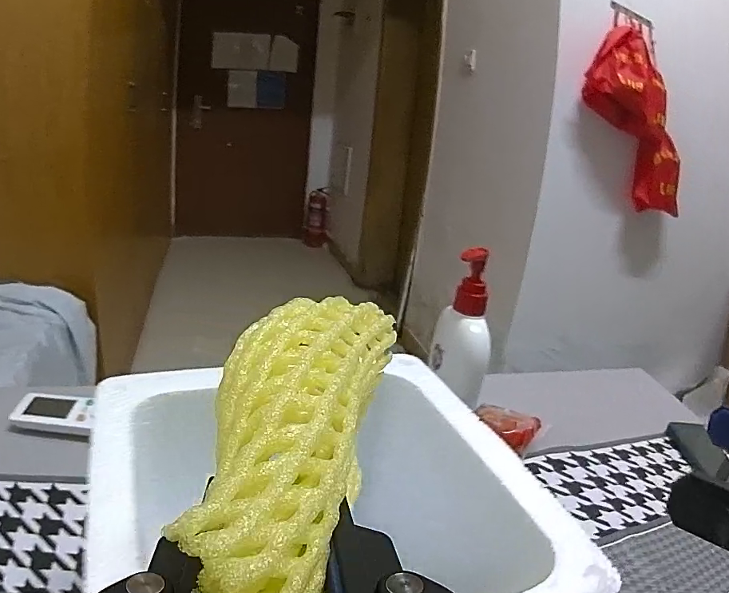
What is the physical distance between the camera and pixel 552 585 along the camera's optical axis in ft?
0.44

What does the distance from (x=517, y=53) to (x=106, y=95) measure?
1.30 metres

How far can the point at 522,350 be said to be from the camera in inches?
62.66

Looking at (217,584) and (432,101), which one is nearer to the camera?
(217,584)

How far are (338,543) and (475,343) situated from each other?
0.31m

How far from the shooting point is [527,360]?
5.292ft

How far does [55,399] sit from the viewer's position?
1.321 feet

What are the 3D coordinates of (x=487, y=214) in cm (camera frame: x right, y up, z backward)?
(43.8, 29.2, -168.7)

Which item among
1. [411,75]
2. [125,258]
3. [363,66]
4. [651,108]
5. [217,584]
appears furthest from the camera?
[363,66]

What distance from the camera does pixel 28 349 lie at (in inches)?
36.37

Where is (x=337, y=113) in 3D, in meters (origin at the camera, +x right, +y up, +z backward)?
(-0.162, 1.400, -3.573)

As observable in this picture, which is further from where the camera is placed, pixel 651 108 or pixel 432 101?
pixel 432 101

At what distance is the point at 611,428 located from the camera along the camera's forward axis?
0.54 m

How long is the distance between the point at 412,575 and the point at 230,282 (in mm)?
2935

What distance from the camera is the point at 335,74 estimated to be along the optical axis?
11.690ft

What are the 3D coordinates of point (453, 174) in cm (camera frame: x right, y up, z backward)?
(36.5, 49.0, -192.1)

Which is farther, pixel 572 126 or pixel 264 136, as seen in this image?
pixel 264 136

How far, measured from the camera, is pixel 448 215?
1.97 meters

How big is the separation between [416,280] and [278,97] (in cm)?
212.0

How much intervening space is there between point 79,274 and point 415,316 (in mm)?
1474

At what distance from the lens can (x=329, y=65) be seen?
3.54m

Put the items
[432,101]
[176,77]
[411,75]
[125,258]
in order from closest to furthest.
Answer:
1. [125,258]
2. [432,101]
3. [411,75]
4. [176,77]

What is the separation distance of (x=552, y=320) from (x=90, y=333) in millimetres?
1442
